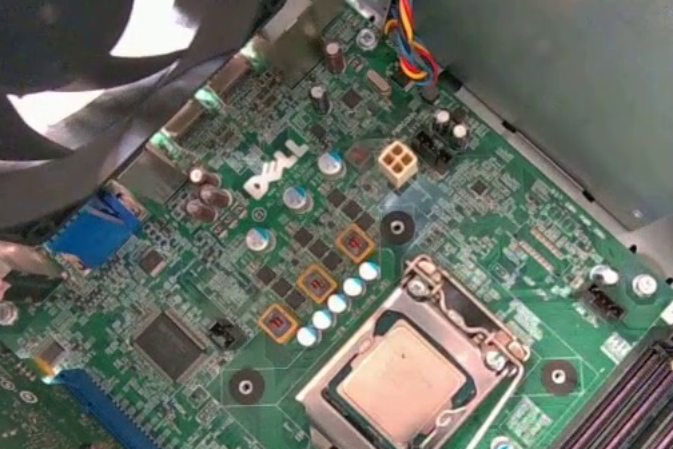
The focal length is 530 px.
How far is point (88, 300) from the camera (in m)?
0.182
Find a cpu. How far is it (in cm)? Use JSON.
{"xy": [399, 390], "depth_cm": 17.3}
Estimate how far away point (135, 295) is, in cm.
18.2
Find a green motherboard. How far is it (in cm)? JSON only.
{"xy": [509, 229], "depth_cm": 18.6}
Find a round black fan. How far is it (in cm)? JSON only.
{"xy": [55, 63], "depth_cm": 9.9}
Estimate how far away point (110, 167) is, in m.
0.133
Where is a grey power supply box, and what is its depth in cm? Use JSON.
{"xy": [616, 63], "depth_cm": 12.9}
